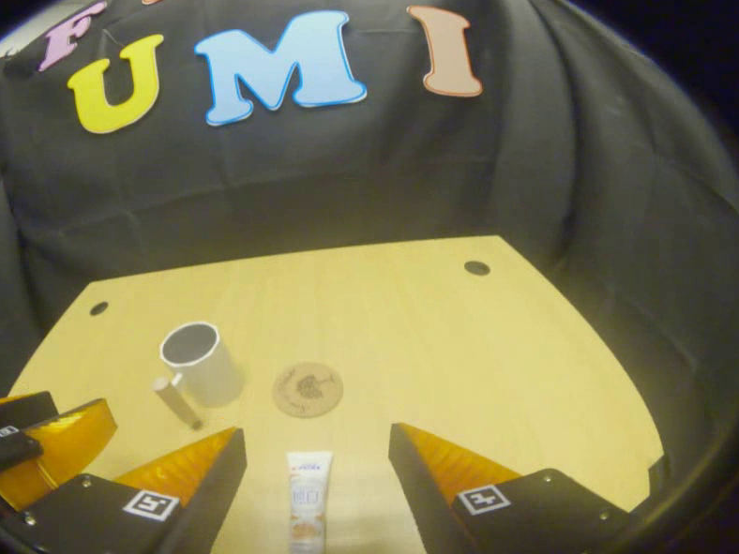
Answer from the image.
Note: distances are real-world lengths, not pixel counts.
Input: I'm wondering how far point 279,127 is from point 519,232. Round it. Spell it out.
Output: Sixty centimetres.
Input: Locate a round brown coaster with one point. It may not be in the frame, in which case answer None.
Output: 308,389
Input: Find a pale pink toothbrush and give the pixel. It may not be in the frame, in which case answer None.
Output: None
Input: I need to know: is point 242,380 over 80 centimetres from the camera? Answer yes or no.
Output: No.
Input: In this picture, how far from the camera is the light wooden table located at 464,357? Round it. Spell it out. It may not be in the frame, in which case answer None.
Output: Thirty-seven centimetres.
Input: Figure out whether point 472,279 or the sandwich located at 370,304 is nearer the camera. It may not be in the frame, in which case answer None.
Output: None
